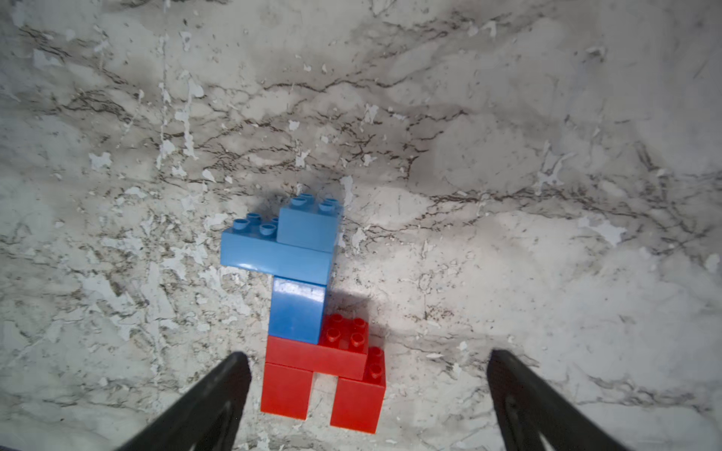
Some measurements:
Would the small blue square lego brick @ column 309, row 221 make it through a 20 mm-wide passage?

No.

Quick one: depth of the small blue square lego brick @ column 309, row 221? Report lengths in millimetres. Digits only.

138

